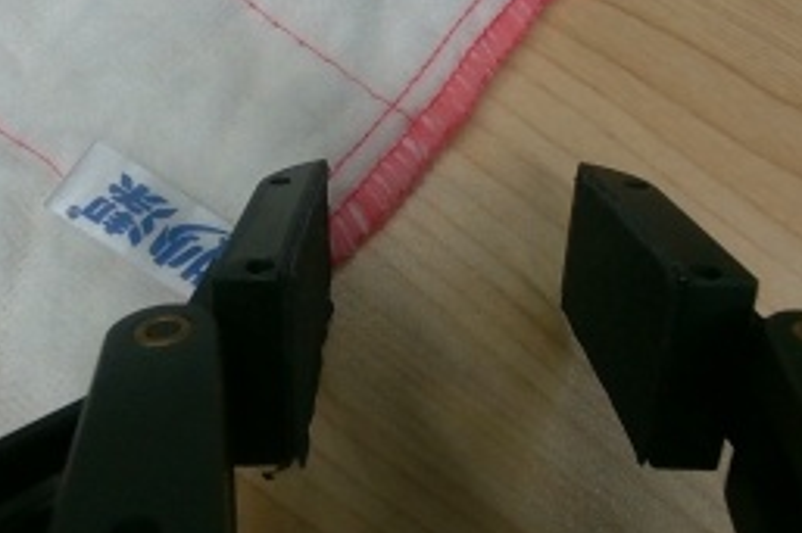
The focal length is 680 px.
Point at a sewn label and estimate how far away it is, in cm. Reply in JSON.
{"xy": [145, 210], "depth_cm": 11.4}
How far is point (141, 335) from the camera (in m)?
0.07
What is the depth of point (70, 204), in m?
0.11
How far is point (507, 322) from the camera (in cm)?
11.1
